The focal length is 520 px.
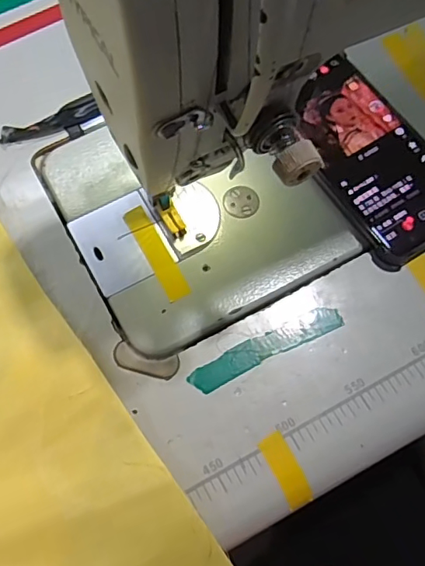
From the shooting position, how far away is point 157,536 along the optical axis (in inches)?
10.78

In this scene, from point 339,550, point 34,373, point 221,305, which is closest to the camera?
point 34,373

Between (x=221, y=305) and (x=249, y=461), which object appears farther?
(x=221, y=305)

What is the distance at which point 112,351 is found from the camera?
322 mm

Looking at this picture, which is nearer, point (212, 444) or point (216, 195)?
point (212, 444)

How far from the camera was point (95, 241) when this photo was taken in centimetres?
35.1

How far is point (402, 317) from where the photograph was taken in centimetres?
34.5

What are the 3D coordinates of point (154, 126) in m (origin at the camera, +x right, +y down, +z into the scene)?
(-0.024, -0.062, 0.206)

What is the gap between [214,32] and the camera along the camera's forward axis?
18.1cm

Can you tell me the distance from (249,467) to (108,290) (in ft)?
0.466

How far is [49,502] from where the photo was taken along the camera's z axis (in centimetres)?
27.8

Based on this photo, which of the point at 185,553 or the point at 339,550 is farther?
the point at 339,550

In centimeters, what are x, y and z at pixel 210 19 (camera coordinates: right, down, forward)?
(-0.1, -8.7, 17.6)

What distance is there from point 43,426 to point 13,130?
215 millimetres

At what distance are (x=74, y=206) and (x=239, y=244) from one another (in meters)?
0.119

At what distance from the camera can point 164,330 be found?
33.0 cm

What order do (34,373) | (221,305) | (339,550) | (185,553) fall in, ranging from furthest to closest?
(339,550), (221,305), (34,373), (185,553)

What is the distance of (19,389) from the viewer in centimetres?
30.0

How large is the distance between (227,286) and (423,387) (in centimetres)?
13.6

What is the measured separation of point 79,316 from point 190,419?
0.096 meters

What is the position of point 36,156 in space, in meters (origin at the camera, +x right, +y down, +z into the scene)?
(-0.131, -0.093, 0.373)

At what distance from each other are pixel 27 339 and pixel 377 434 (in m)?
0.221

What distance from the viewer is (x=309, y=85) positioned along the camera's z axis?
0.390 m
